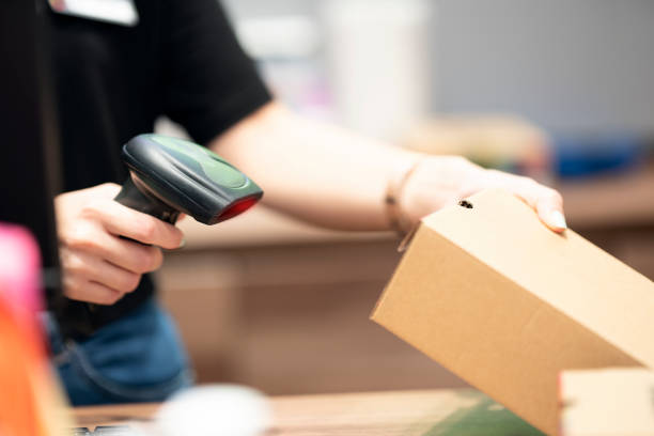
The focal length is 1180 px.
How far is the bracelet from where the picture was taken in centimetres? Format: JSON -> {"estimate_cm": 102.8}
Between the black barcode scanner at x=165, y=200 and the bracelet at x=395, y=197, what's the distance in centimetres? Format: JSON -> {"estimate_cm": 25.3}
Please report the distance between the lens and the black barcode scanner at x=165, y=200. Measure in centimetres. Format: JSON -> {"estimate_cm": 84.7}
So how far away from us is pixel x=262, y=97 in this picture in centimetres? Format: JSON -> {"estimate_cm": 109.0}
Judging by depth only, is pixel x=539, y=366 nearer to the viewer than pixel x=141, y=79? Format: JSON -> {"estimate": true}
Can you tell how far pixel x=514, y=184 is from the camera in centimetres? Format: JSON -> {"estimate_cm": 93.0}
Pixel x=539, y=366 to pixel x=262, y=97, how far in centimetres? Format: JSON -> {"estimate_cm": 40.0}
